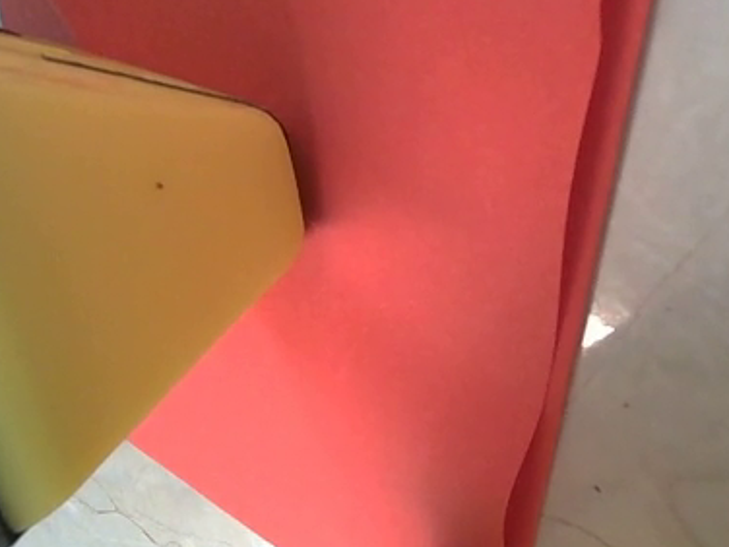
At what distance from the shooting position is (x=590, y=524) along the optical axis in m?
0.072

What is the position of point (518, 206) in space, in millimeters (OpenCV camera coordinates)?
(14, -6, 66)

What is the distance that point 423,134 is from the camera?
7.0 centimetres

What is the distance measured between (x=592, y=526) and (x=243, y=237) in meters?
0.044

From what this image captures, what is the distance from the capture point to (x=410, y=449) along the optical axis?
0.084m

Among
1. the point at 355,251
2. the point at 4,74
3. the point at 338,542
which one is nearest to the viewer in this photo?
the point at 4,74

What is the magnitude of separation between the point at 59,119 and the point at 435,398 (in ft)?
0.144

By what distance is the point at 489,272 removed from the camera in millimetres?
70

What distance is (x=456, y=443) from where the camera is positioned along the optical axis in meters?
0.079

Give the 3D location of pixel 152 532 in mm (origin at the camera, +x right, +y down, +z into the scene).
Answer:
(-39, 48, 142)

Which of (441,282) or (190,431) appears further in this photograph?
(190,431)

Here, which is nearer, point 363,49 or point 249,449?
point 363,49

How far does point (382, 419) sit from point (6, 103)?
5.0 centimetres

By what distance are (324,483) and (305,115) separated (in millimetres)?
48

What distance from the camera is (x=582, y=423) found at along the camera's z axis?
69mm

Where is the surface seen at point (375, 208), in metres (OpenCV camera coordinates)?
(0.001, -0.006, 0.077)

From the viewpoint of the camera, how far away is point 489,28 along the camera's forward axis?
6.3 centimetres

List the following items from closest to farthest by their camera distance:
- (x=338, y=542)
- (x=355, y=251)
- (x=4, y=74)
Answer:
(x=4, y=74), (x=355, y=251), (x=338, y=542)

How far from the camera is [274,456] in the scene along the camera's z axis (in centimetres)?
10.5

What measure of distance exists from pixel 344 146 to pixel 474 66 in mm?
17

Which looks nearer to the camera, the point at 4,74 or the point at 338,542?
the point at 4,74

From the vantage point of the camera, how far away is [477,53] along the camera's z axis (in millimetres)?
64
